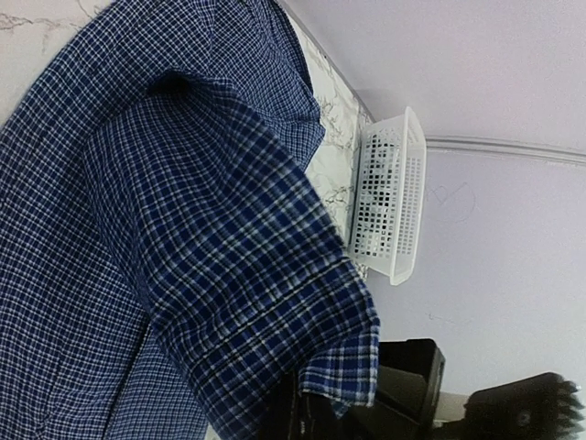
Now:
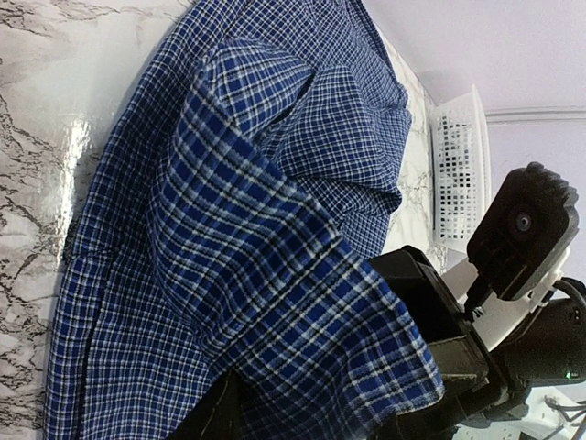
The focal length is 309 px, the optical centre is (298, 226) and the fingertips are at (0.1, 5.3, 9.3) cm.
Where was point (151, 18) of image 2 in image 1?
[58, 29]
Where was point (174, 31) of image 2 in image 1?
[70, 42]
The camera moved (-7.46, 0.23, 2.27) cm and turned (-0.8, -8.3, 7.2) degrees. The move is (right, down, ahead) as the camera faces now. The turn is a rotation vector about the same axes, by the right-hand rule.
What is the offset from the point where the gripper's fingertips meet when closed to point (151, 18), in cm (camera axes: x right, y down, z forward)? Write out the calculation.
In image 1: (58, 29)
Lens distortion: too large to triangulate
Depth by eye ≈ 13.6 cm
Right of the camera ≈ -8.5 cm
Down from the camera ≈ -11.9 cm
Offset = (right, down, depth) - fingertips = (-8.5, -11.9, 13.6) - (0.1, 5.3, 9.3) = (-8.6, -17.2, 4.3) cm
If I closed now, would that point be between the fingertips? no
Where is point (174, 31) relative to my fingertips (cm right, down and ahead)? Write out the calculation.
In image 1: (70, 42)
Lens distortion: too large to triangulate
Depth by eye ≈ 13.7 cm
Right of the camera ≈ -6.8 cm
Down from the camera ≈ -10.6 cm
Offset = (right, down, depth) - fingertips = (-6.8, -10.6, 13.7) - (0.1, 5.3, 9.3) = (-6.9, -15.9, 4.4) cm
If I closed now, would that point be between the fingertips? no
